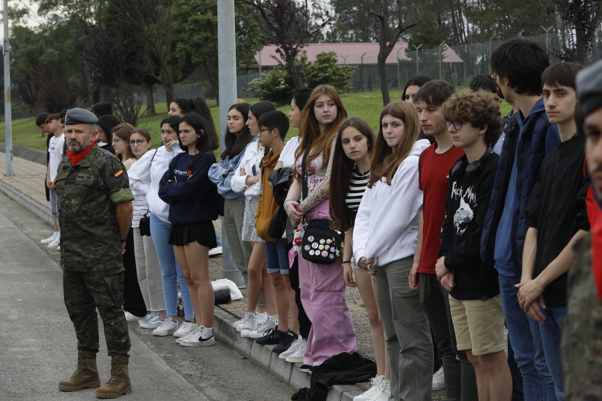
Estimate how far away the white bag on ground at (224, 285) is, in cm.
795.7
